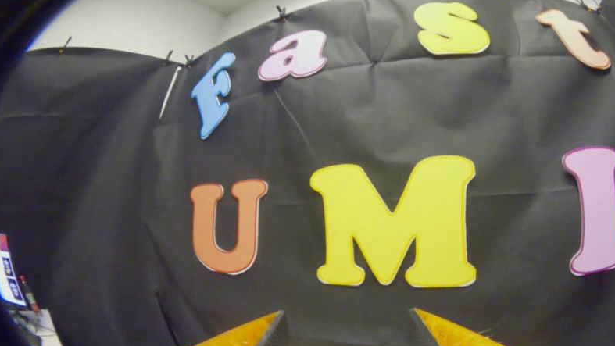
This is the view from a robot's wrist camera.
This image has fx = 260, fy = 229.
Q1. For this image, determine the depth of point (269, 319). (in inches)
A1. Looks like 5.0 inches.

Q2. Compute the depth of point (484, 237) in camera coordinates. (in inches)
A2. Close to 14.4 inches.

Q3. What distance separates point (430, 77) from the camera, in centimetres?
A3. 48.8 centimetres or so.

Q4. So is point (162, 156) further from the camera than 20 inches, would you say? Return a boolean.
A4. True

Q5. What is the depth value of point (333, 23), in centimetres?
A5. Looks like 69.3 centimetres.

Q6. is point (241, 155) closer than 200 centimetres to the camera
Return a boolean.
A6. True

